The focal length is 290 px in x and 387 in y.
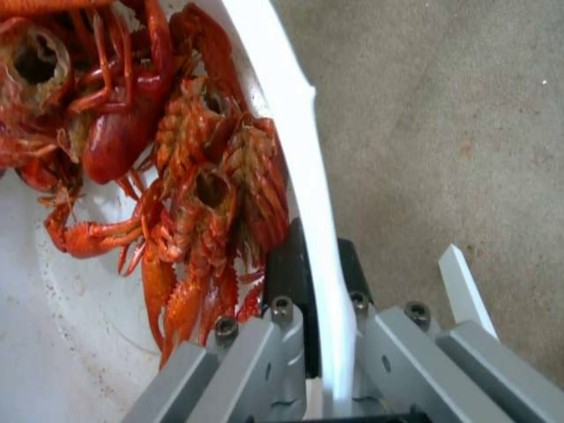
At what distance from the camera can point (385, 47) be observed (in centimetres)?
64.1

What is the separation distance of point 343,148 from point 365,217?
0.455 ft

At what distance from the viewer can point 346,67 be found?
672mm

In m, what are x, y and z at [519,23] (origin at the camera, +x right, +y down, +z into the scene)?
(0.465, -0.279, 0.565)

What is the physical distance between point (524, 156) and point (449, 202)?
0.503 ft

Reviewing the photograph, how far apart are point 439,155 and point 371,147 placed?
14.7cm

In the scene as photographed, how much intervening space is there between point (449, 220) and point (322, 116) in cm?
34.6

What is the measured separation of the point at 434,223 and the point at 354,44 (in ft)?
1.183

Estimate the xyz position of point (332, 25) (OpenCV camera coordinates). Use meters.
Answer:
(0.114, -0.324, 0.663)

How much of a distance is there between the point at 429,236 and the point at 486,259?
0.415 feet

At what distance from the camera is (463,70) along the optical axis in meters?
0.604

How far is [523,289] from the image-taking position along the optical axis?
0.650m

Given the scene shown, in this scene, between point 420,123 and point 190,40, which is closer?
point 190,40

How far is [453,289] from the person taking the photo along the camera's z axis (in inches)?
21.35

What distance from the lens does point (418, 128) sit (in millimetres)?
649

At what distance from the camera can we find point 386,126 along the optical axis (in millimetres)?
669

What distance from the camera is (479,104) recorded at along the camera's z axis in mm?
606

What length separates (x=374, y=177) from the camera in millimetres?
697

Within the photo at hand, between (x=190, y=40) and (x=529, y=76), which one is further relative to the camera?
(x=529, y=76)

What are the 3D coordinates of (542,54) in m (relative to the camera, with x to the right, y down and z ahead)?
(0.506, -0.232, 0.562)
